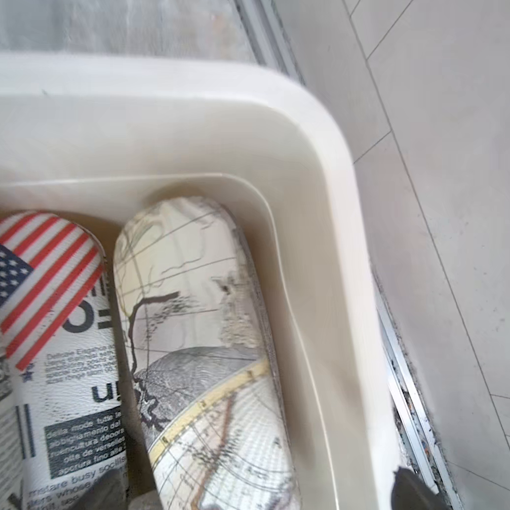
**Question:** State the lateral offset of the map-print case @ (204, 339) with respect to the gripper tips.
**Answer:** Best guess: 22mm left.

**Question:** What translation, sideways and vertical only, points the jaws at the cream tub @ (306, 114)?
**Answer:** Approximately 19mm right and 89mm up.

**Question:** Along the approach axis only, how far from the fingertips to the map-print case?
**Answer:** Looks like 58mm.

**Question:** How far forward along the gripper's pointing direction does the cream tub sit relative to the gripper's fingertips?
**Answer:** 77mm ahead.

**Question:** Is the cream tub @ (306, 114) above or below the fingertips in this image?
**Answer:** In the image, the cream tub @ (306, 114) is above the fingertips.

